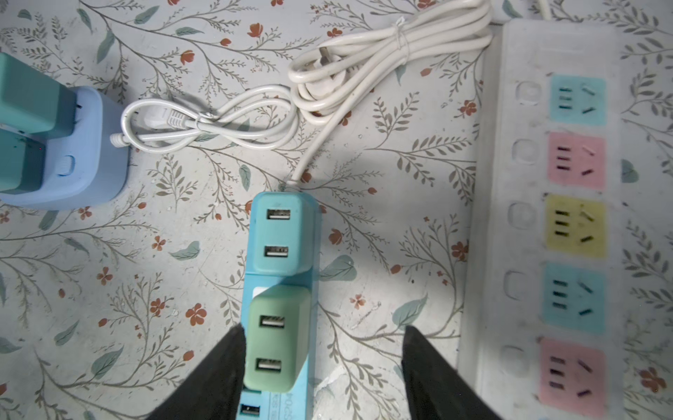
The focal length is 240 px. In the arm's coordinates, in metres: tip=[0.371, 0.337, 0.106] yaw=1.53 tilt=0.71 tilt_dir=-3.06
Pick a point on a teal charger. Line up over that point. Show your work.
Teal charger: pixel (279, 233)
Going straight down, the gripper lands at: (334, 302)
Offset right in the image: about -0.025 m
Offset up in the image: about 0.042 m
Image right, in the arm's axes = (cos(yaw), sin(yaw)) = (cos(1.53), sin(1.53)) = (0.041, 0.999)
Image up, in the arm's axes = (-sin(yaw), cos(yaw)) = (-0.999, 0.041)
Move = offset right * image right + offset up * image up = -0.025 * (0.041, 0.999) + 0.042 * (-0.999, 0.041) = (-0.043, -0.023) m
Goal = tip + move = (0.371, 0.337) + (-0.043, -0.023) = (0.328, 0.314) m
Distance to move = sqrt((-0.043)^2 + (-0.023)^2) = 0.049 m
Lined up to begin with (within 0.02 m)? 0.049 >= 0.02, so no
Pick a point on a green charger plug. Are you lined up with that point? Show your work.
Green charger plug: pixel (277, 338)
Going straight down, the gripper lands at: (334, 302)
Offset right in the image: about -0.024 m
Offset up in the image: about -0.005 m
Image right, in the arm's axes = (cos(yaw), sin(yaw)) = (cos(1.53), sin(1.53)) = (0.041, 0.999)
Image up, in the arm's axes = (-sin(yaw), cos(yaw)) = (-0.999, 0.041)
Move = offset right * image right + offset up * image up = -0.024 * (0.041, 0.999) + (-0.005) * (-0.999, 0.041) = (0.004, -0.024) m
Goal = tip + move = (0.371, 0.337) + (0.004, -0.024) = (0.375, 0.313) m
Distance to move = sqrt(0.004^2 + (-0.024)^2) = 0.024 m
Lined up (within 0.02 m)? 0.024 >= 0.02, so no
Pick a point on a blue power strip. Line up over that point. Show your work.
Blue power strip: pixel (287, 403)
Going straight down, the gripper lands at: (334, 302)
Offset right in the image: about -0.029 m
Offset up in the image: about -0.053 m
Image right, in the arm's axes = (cos(yaw), sin(yaw)) = (cos(1.53), sin(1.53)) = (0.041, 0.999)
Image up, in the arm's axes = (-sin(yaw), cos(yaw)) = (-0.999, 0.041)
Move = offset right * image right + offset up * image up = -0.029 * (0.041, 0.999) + (-0.053) * (-0.999, 0.041) = (0.052, -0.031) m
Goal = tip + move = (0.371, 0.337) + (0.052, -0.031) = (0.423, 0.306) m
Distance to move = sqrt(0.052^2 + (-0.031)^2) = 0.061 m
Lined up to begin with (within 0.02 m)? 0.061 >= 0.02, so no
